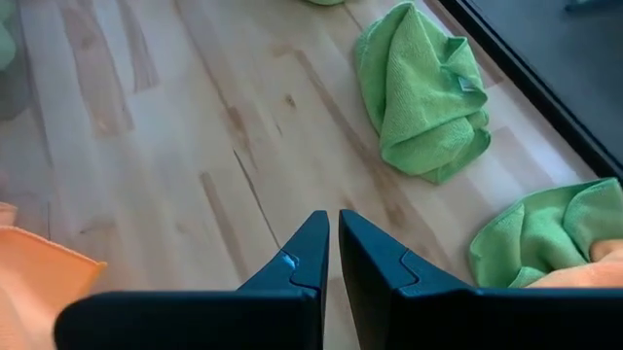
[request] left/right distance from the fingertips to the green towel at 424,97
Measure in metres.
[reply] For the fingers to line up with the green towel at 424,97, the hand should shift 0.109 m right.
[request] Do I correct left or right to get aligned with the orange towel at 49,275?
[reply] Compared with the jaws, the orange towel at 49,275 is off to the left.
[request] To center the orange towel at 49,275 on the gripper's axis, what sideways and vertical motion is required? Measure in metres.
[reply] The alignment correction needed for the orange towel at 49,275 in the gripper's own frame is 0.212 m left and 0.103 m down.
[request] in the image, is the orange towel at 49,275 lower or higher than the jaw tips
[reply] The orange towel at 49,275 is lower in the image.
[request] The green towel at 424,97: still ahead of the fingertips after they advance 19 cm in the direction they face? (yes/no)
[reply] yes
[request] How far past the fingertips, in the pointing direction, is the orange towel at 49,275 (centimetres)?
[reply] The remaining forward travel before the fingers are even with the orange towel at 49,275 is 10.1 cm.
